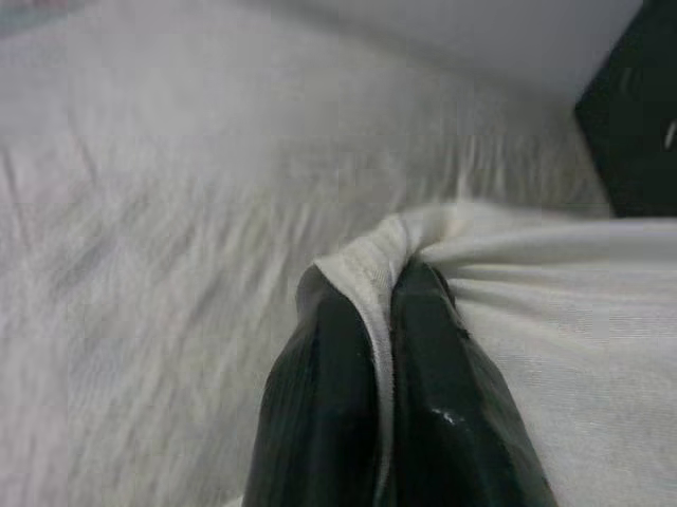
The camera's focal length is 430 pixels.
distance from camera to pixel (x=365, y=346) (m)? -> 0.06 m
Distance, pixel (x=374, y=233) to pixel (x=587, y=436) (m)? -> 0.05 m
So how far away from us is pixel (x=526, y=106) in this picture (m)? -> 1.06 m
